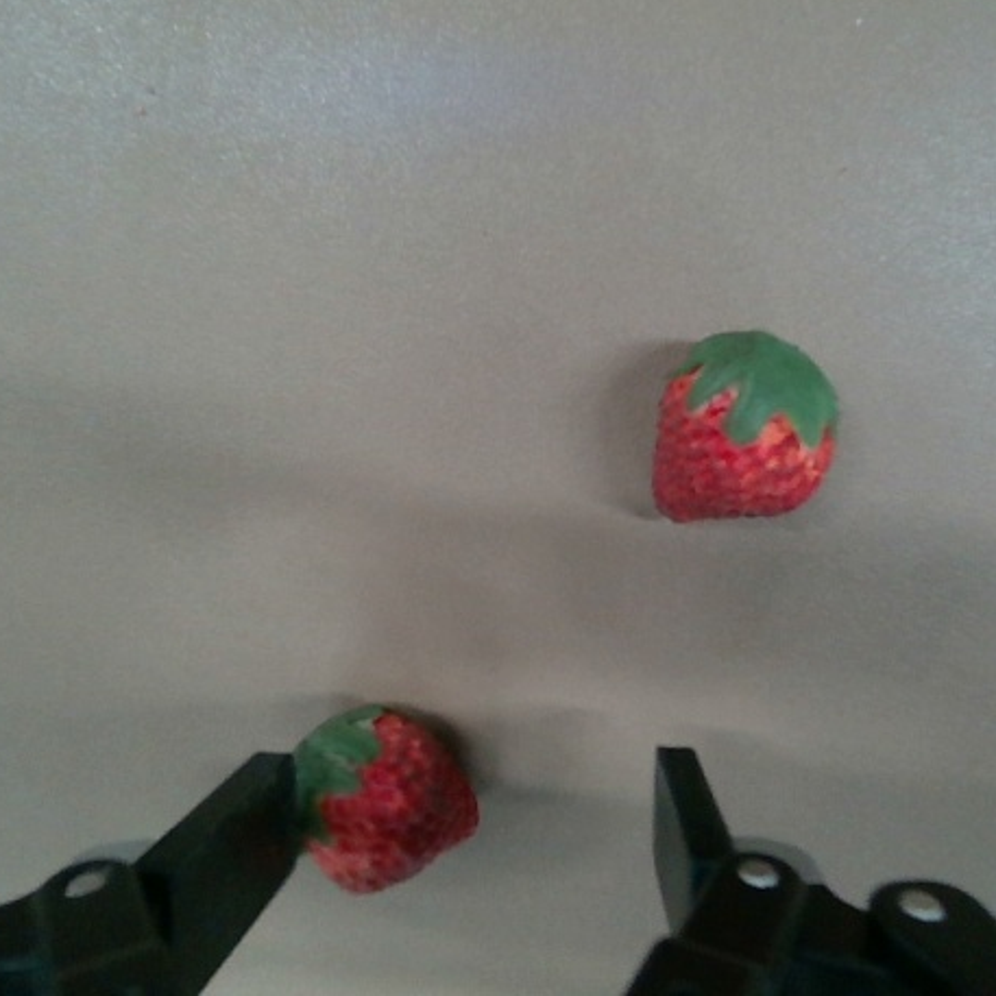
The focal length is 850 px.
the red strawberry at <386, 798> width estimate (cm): 3.1
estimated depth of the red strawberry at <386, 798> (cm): 15.3
